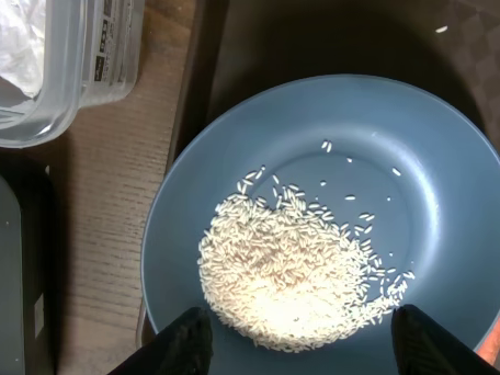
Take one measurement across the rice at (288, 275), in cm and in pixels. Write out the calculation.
Actual span ≈ 9.4 cm
Opposite edges: (237, 329), (336, 225)
Span in the image = sqrt((336 - 237)^2 + (329 - 225)^2) = 144 px
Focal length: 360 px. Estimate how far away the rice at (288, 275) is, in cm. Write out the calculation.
Distance from the camera = focal length * actual span / span in the image = 360 * 9.4 / 144 = 23.5 cm
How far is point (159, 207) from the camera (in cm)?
17.0
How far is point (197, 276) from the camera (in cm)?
21.7
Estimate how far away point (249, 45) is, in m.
0.196
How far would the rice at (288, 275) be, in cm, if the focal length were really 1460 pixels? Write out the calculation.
Distance from the camera = focal length * actual span / span in the image = 1460 * 9.4 / 144 = 95.3 cm
